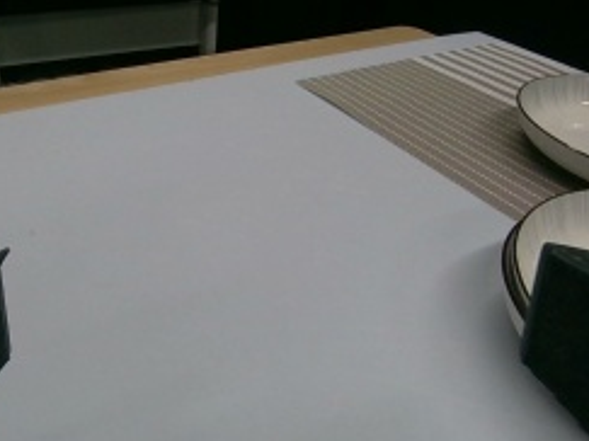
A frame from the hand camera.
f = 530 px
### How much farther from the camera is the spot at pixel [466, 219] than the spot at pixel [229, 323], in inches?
4.0 in.

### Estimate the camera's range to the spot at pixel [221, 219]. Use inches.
12.1 in.

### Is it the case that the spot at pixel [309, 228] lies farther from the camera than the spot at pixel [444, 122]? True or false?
False.

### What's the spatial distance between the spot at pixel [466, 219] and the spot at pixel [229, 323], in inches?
6.9 in.

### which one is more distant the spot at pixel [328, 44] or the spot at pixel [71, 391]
The spot at pixel [328, 44].

